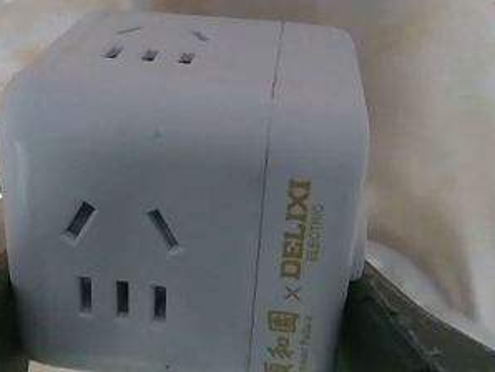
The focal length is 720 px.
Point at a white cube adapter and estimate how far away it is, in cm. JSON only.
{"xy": [183, 118], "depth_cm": 10.6}
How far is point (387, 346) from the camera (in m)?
0.095
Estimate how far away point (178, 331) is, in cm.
11.9
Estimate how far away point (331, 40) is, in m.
0.136
